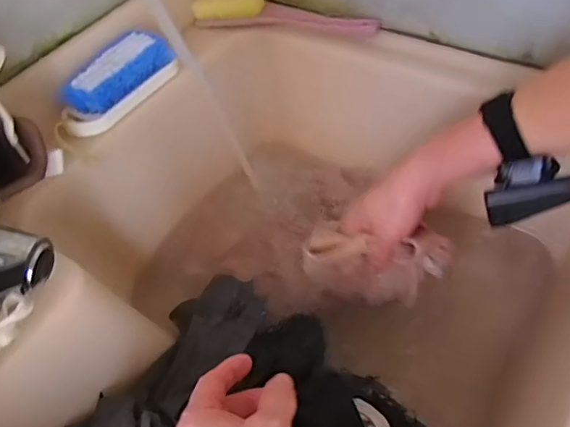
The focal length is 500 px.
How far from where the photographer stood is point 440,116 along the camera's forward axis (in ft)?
1.92

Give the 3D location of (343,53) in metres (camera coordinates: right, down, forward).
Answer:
(0.069, -0.187, 0.594)

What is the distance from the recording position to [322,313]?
21.56 inches

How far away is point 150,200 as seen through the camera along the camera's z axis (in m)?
0.59

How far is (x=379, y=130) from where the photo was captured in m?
0.64

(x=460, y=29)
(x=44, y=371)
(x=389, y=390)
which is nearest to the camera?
(x=44, y=371)

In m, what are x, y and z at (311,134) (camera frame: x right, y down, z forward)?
(0.037, -0.106, 0.676)

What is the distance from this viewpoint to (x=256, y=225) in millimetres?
641

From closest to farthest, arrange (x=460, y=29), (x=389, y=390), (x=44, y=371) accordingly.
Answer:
(x=44, y=371) → (x=389, y=390) → (x=460, y=29)

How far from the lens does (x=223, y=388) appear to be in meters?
0.32

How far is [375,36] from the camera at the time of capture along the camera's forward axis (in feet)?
1.95

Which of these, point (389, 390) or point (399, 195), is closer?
point (399, 195)

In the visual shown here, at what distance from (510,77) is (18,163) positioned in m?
0.48

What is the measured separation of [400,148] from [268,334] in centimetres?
29.5

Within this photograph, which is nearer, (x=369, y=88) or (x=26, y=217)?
(x=26, y=217)

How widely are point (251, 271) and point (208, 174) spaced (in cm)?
13.4

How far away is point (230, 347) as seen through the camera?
1.712 ft

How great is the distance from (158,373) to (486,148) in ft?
1.18

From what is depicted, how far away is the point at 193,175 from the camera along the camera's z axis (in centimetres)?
60.9

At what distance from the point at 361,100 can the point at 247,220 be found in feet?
0.68

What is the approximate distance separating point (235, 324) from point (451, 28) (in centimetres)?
40.1

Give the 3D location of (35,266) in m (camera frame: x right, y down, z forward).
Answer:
(-0.177, 0.038, 0.359)

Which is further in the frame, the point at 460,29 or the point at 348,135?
the point at 348,135
